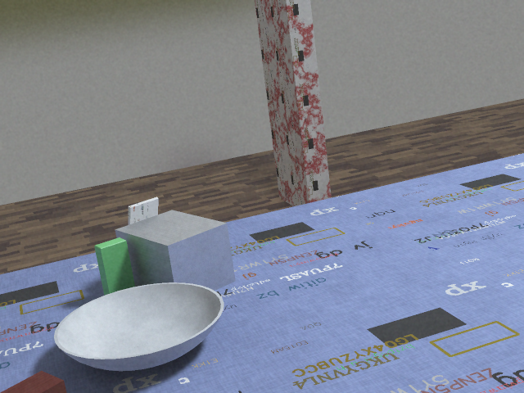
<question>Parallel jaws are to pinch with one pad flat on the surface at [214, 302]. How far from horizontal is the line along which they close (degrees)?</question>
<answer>34°</answer>
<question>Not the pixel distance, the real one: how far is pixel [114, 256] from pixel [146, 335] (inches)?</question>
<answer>5.0 in</answer>
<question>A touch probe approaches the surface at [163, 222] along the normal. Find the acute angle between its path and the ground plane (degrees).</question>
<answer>90°</answer>
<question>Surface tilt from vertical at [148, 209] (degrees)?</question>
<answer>19°</answer>
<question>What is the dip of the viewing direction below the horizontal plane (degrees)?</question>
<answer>16°</answer>
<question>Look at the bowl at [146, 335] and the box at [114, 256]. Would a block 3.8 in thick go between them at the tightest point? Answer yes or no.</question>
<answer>no</answer>
